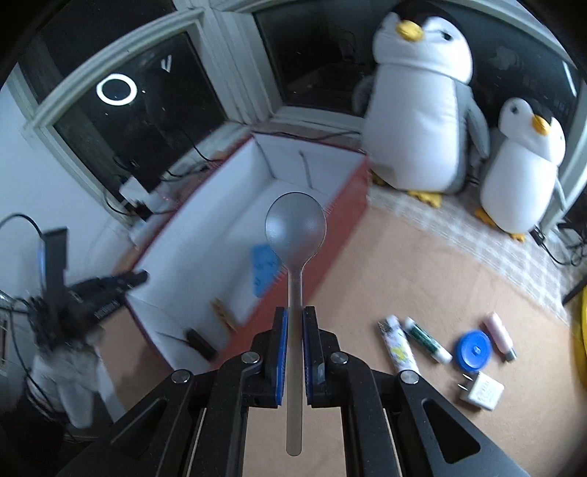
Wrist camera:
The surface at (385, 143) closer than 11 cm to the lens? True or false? False
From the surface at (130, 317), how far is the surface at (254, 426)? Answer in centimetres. ~29.1 cm
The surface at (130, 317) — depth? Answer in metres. ~0.325 m
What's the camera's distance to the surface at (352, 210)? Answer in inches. ~10.5 in
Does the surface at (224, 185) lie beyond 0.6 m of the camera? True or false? False
